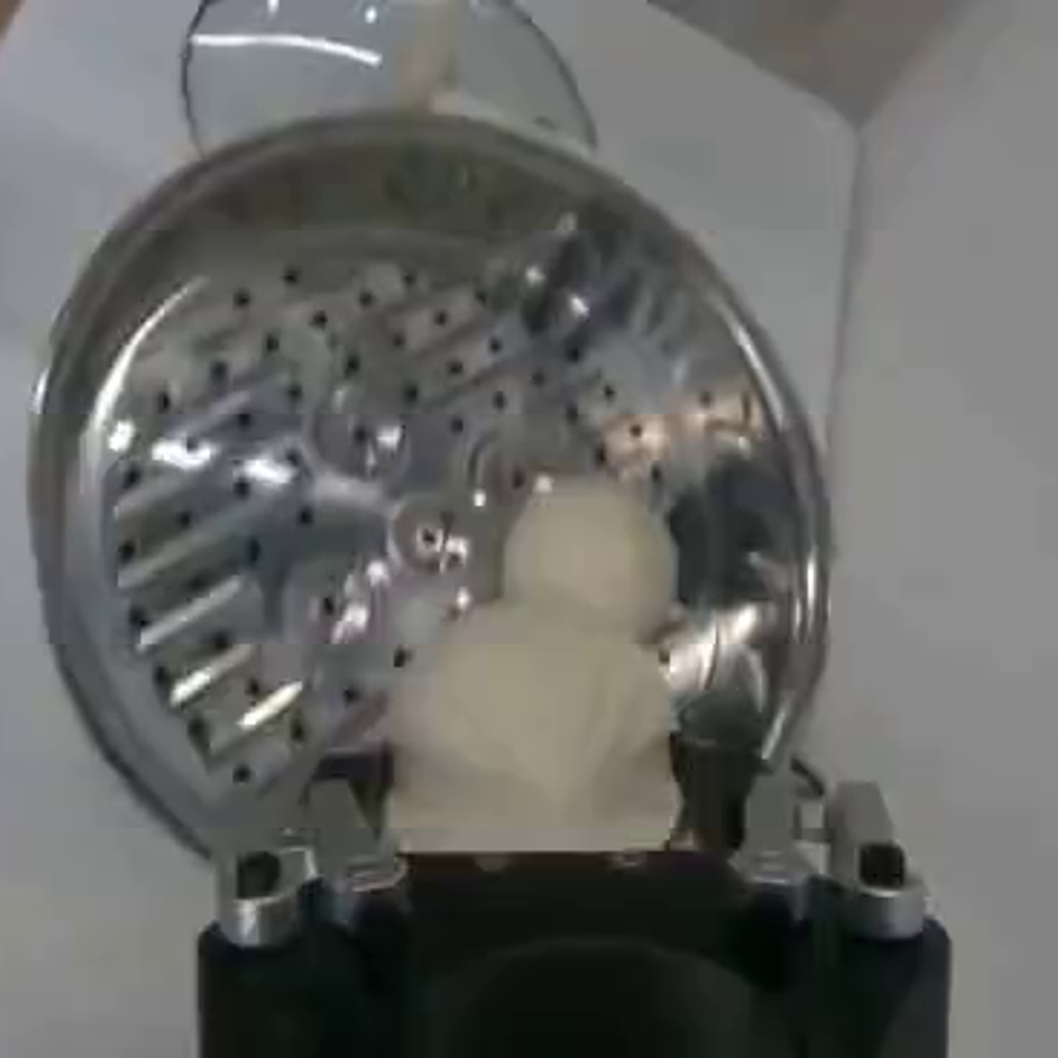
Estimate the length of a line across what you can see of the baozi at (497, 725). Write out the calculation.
Real span ≈ 6.2 cm
Edges: (389, 725), (671, 725)
Apparent span = 671 − 389 = 282 px
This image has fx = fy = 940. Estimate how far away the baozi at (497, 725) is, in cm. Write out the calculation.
Depth = focal length × real span ÷ apparent span = 940 × 6.2 ÷ 282 = 20.7 cm
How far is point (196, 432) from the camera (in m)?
0.36
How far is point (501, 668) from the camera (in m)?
0.21
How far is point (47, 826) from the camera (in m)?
0.44
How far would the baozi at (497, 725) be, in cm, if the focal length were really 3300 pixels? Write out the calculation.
Depth = focal length × real span ÷ apparent span = 3300 × 6.2 ÷ 282 = 72.6 cm
